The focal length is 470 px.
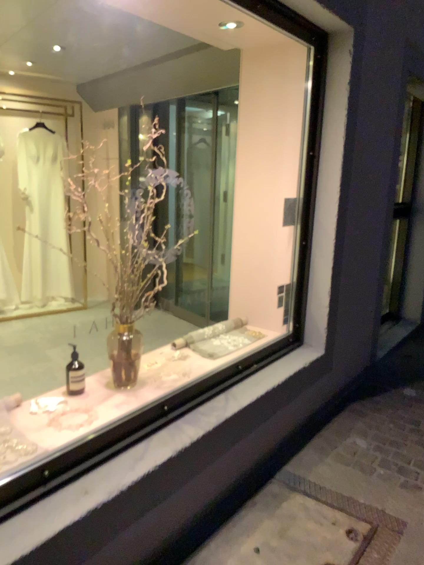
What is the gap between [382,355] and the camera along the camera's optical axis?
3.81 meters

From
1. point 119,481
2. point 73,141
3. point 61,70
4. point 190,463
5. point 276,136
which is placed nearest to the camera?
point 119,481

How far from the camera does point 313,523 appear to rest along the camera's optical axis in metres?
1.87

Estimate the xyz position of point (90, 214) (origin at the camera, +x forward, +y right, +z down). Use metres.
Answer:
(2.20, -0.56, -0.29)

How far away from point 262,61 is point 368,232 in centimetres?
119

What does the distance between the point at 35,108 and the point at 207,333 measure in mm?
2916

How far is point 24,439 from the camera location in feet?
5.12

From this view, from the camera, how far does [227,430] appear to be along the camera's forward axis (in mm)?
1964

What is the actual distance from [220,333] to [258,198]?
0.81m

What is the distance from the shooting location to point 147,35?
2998mm

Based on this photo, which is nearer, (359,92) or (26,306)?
(359,92)

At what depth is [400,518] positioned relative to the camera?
1.93 metres

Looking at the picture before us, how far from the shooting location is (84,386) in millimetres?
2037

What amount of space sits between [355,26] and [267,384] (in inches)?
74.4

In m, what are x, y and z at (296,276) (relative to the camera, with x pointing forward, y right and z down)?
(2.75, 0.49, 0.00)

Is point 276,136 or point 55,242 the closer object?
point 276,136

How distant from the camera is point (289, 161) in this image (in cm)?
265

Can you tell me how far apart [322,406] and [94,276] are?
292cm

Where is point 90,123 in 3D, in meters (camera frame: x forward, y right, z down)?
(4.59, -1.17, -1.48)

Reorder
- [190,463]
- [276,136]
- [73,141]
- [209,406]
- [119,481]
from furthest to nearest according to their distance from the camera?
[73,141]
[276,136]
[209,406]
[190,463]
[119,481]

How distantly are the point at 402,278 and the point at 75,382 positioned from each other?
12.0ft

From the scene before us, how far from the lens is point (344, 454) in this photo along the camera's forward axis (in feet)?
7.75

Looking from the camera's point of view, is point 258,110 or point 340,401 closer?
point 258,110
